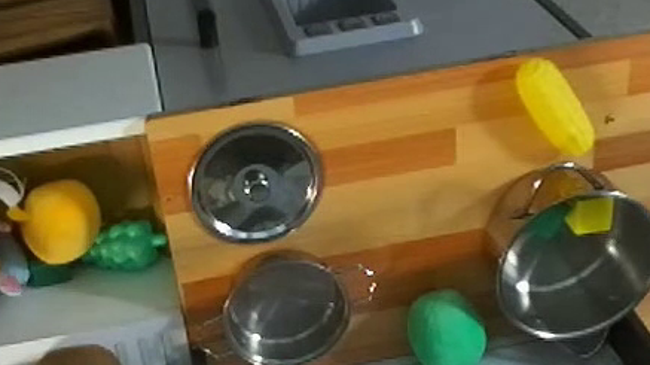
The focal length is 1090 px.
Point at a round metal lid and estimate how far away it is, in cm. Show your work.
Position in the image: (258, 164)
Edges: (189, 182), (320, 182)
Apparent span = 320 - 189 = 131 px
Physical span ≈ 9.4 cm
Depth = focal length * physical span / apparent span = 1090 * 9.4 / 131 = 78.2 cm
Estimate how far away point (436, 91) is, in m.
0.773
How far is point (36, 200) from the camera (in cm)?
84.2
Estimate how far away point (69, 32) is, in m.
1.010
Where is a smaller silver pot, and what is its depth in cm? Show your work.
Position in the image: (292, 303)
Edges: (231, 291), (347, 329)
Apparent span = sqrt((347 - 231)^2 + (329 - 291)^2) = 122 px
Physical span ≈ 9.4 cm
Depth = focal length * physical span / apparent span = 1090 * 9.4 / 122 = 84.0 cm
